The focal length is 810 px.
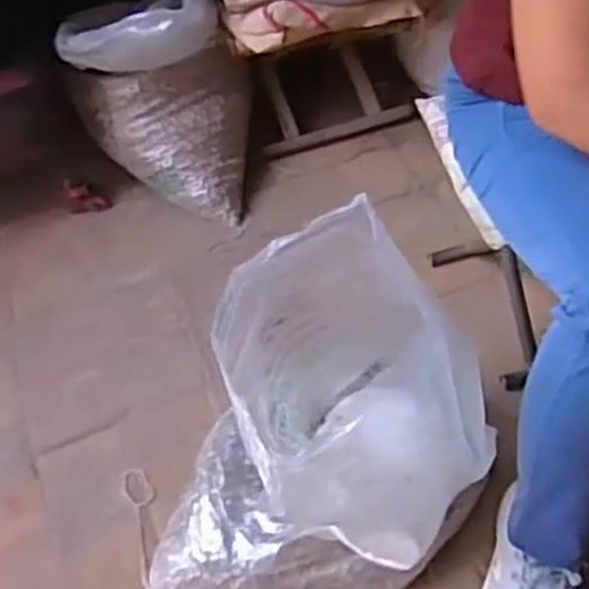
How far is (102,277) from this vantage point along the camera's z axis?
1273mm

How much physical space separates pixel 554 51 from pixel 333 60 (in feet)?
2.68

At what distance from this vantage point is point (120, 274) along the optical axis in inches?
50.29

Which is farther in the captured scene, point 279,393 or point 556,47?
point 279,393

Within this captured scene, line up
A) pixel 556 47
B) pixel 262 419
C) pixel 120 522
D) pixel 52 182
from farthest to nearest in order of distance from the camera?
pixel 52 182, pixel 120 522, pixel 262 419, pixel 556 47

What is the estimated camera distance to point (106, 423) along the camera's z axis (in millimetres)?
1123

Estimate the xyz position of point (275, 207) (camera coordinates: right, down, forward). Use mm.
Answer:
(-31, -146, 1349)

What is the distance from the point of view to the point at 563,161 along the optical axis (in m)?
0.69

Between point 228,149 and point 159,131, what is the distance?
11.4 cm

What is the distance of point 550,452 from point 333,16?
29.52 inches

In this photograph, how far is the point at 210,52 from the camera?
128.8cm

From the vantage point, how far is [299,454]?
0.69 m

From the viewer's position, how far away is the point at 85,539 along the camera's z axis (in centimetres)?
101.8

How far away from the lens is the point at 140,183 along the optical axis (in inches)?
54.45

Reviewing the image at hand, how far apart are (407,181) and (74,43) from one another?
1.923 ft

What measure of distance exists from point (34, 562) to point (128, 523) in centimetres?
11.0

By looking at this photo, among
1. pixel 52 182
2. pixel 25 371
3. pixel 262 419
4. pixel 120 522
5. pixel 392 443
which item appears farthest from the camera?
pixel 52 182

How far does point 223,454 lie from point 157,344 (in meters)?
0.28

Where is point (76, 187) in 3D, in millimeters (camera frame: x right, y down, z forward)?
(-352, -175, 1342)

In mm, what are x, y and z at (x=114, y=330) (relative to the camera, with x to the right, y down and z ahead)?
(-260, 50, 1216)

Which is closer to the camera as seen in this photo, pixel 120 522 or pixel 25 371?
pixel 120 522

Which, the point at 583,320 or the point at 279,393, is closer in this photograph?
the point at 583,320

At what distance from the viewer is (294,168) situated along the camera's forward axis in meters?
1.38
